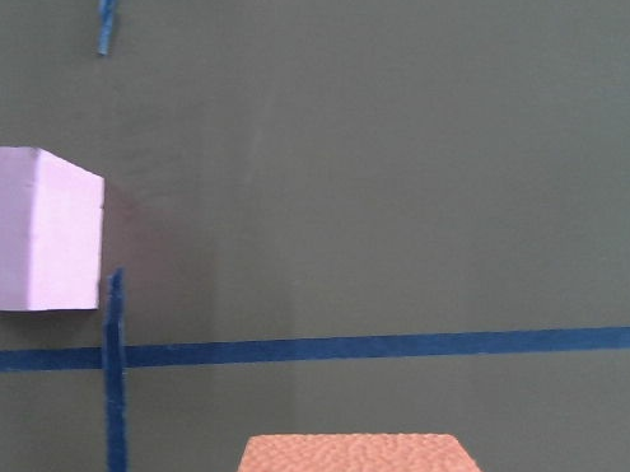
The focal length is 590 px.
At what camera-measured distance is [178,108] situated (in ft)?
0.899

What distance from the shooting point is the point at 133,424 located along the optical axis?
256mm

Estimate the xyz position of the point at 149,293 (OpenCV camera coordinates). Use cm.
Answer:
(-7.4, 2.6, 26.4)

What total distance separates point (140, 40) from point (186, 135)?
0.169ft

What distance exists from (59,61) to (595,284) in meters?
0.264

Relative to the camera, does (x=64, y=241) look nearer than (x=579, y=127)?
Yes

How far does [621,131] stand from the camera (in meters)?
0.264

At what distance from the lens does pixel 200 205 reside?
0.268 meters

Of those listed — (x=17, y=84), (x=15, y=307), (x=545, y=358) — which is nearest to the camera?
(x=15, y=307)

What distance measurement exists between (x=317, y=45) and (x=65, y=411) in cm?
19.9

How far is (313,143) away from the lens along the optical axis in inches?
10.62

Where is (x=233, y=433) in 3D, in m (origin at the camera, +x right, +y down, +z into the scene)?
(-0.035, 0.085, 0.254)

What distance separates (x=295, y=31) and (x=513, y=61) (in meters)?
0.101

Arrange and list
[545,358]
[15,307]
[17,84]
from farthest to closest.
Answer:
1. [17,84]
2. [545,358]
3. [15,307]

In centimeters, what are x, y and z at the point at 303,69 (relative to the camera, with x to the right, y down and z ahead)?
(-0.5, -7.7, 27.4)

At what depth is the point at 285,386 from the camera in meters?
0.256

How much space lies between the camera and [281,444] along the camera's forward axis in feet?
0.453

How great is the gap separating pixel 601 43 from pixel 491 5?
5.2 cm

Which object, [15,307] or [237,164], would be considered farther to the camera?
[237,164]

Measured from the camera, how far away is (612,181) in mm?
261

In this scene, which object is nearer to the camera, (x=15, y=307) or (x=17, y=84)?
(x=15, y=307)

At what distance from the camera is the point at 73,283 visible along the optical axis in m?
0.239

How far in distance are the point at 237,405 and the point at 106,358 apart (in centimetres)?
6.1
